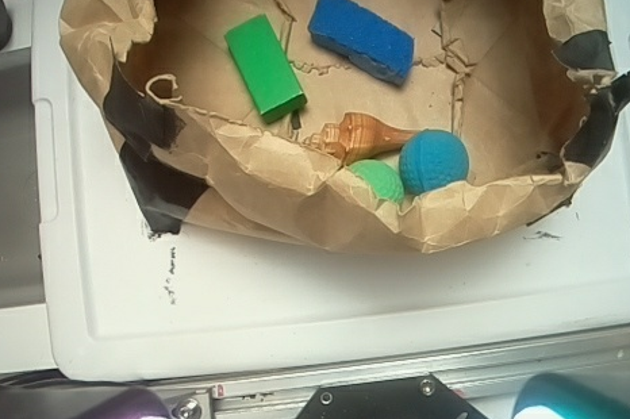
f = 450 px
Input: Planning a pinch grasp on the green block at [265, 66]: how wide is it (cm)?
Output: Approx. 2.8 cm.
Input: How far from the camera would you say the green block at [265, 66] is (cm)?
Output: Approx. 26.5 cm.
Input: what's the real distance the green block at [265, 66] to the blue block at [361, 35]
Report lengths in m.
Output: Approx. 0.062 m.
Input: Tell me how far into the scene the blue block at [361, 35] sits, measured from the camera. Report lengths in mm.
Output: Approx. 269 mm.
